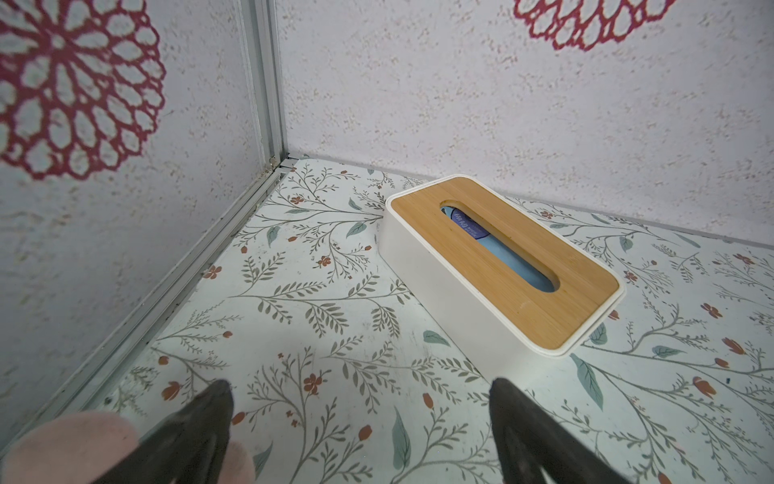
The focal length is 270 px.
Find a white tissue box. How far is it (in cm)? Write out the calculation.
Position in the image: (503, 268)
Edges: (425, 183), (571, 350)
Size in pixels = √((571 - 425)² + (350 - 183)²) = 222 px
Real size ≈ 17.2 cm
Distance = focal length · real size / size in pixels = 270 · 17.2 / 222 = 20.9 cm
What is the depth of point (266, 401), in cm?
18.5
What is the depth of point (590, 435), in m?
0.182
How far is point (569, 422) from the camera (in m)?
0.186
